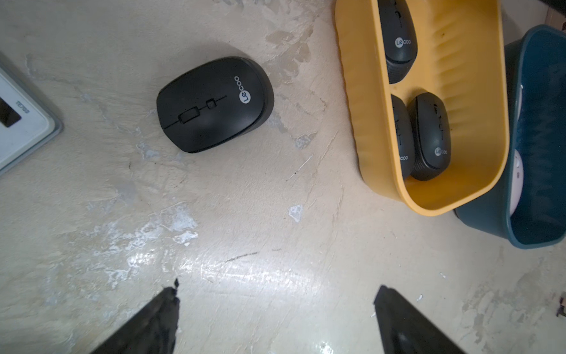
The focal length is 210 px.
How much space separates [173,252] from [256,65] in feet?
0.549

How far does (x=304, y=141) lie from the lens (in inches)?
8.78

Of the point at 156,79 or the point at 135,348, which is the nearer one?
the point at 135,348

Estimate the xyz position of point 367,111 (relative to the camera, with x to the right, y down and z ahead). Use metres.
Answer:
(0.079, -0.058, 0.203)

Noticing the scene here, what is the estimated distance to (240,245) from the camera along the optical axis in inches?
8.09

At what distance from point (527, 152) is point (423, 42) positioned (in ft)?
0.774

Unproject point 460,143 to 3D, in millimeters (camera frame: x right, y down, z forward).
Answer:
(223, -39, 269)

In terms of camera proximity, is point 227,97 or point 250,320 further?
point 250,320

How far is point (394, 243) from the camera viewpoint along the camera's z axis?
271mm

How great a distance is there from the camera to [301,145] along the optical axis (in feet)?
0.728

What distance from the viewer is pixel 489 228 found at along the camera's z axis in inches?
10.37

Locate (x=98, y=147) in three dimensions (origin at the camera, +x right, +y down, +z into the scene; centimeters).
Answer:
(-14.1, -2.1, 16.5)

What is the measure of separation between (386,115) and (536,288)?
497 millimetres

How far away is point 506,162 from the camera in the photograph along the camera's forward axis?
0.236 meters

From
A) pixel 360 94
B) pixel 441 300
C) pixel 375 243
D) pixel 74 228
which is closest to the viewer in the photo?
pixel 74 228

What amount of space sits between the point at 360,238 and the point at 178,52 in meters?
0.254

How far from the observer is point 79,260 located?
0.164 m

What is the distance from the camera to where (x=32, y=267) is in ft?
0.508

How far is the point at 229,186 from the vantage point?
20.0 cm

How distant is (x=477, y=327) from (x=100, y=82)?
56.3 centimetres

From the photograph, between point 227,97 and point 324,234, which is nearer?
point 227,97

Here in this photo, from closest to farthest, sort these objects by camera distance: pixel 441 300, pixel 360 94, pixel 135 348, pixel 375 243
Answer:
pixel 135 348, pixel 360 94, pixel 375 243, pixel 441 300

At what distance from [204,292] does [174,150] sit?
12.2 cm
